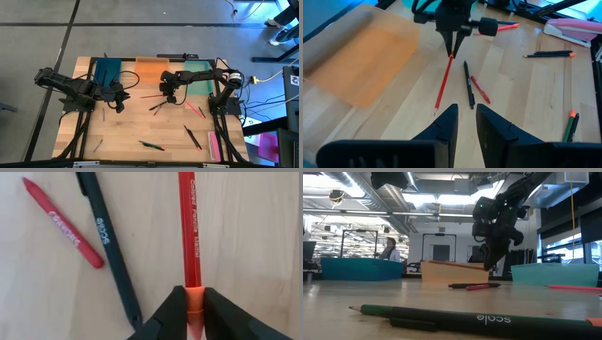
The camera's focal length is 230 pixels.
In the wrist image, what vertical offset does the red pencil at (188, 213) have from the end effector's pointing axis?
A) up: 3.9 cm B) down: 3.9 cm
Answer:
A
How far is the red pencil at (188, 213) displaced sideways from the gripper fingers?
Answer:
left: 0.5 cm
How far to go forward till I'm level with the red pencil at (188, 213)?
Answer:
0.7 cm
